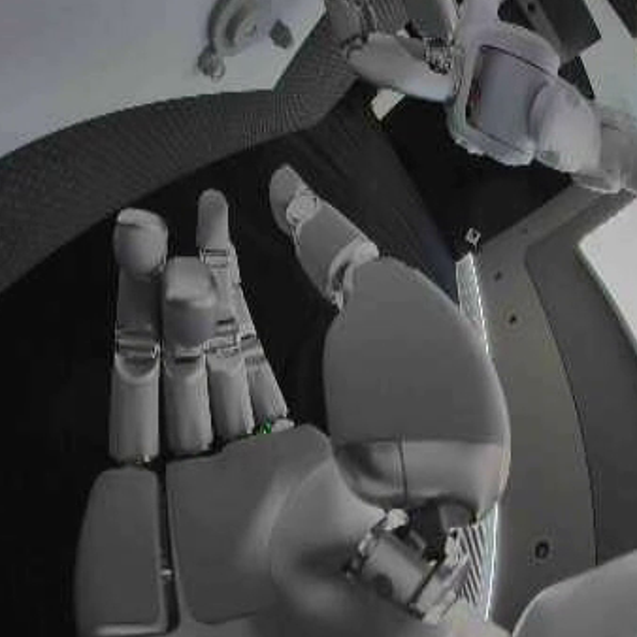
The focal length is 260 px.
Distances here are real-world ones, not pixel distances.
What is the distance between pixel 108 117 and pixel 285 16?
19.1cm

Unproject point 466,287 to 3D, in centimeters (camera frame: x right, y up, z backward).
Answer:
(136.2, 19.7, -211.0)

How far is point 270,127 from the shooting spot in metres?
0.417

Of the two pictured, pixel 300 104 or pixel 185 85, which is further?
pixel 300 104

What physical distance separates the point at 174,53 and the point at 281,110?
310 millimetres

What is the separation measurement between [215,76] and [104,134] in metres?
0.103

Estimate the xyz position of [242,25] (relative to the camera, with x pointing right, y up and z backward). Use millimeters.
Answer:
(-55, 178, -133)

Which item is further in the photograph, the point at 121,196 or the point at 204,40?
the point at 121,196

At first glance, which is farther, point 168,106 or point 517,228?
point 517,228

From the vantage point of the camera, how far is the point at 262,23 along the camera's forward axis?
0.150 m

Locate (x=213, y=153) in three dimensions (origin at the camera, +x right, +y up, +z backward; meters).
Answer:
(-0.155, 0.195, -0.321)

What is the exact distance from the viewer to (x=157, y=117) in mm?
173

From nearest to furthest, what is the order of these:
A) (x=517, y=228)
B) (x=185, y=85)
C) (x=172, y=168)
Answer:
(x=185, y=85), (x=172, y=168), (x=517, y=228)

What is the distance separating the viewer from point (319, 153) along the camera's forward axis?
123.6 centimetres

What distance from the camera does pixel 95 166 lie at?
0.148m

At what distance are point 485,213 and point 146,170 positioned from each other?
8.843ft

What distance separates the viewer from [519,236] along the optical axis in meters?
1.892

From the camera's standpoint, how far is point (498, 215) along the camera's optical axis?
2033 mm

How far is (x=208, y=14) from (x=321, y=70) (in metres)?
0.329

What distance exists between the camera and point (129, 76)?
0.357 feet

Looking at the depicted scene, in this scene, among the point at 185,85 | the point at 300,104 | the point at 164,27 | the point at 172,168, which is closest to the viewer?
the point at 164,27

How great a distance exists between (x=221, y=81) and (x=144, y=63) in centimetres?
10.6

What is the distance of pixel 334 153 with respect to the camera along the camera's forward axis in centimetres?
133.5
